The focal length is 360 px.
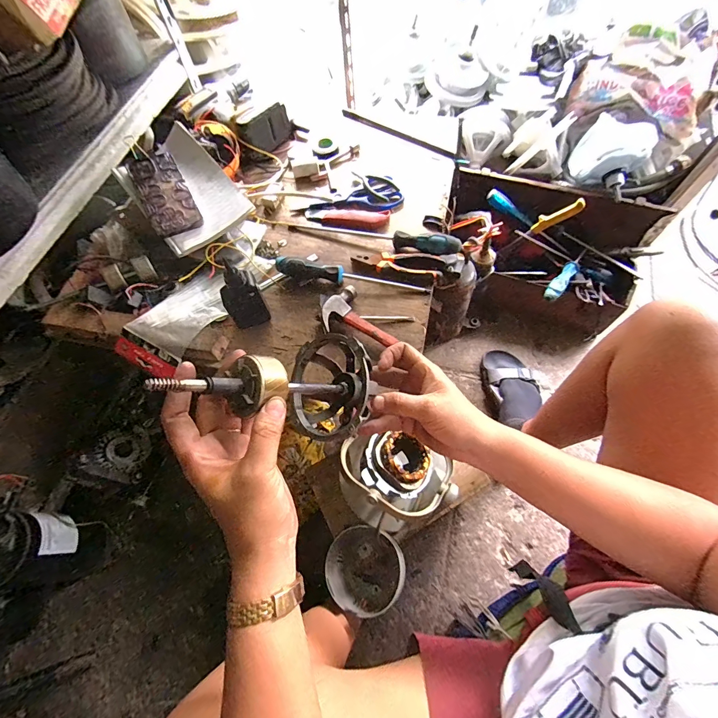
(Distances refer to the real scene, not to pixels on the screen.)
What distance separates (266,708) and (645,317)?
1.644ft

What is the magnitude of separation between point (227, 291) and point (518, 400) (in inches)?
23.99

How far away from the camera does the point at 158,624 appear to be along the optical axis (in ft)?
2.384

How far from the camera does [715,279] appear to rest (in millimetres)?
982

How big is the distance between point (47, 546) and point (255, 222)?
655mm

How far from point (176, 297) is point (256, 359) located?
1.311ft

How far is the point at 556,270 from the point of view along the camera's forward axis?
32.55 inches

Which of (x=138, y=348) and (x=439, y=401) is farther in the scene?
(x=138, y=348)

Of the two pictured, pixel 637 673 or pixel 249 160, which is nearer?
pixel 637 673

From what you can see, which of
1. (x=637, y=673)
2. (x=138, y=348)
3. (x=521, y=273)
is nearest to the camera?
(x=637, y=673)

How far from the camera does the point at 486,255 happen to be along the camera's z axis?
0.750m

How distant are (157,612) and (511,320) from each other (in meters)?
1.016

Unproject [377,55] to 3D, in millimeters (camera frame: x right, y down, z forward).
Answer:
(44, -741, 883)

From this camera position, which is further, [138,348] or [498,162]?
[498,162]

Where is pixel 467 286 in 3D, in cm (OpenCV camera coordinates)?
(22.1, -14.7, 73.7)

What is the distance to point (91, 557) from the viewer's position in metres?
0.716

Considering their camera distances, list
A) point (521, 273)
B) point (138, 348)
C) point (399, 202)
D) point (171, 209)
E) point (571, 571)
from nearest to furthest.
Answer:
point (571, 571), point (138, 348), point (171, 209), point (399, 202), point (521, 273)

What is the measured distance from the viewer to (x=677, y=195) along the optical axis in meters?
0.768

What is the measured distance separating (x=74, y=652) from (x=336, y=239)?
0.897 m

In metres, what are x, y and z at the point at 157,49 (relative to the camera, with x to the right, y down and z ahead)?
(-0.426, -0.654, 0.765)

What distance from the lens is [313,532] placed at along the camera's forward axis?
74.1 centimetres

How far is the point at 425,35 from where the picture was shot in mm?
830

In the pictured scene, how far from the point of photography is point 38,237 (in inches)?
22.93
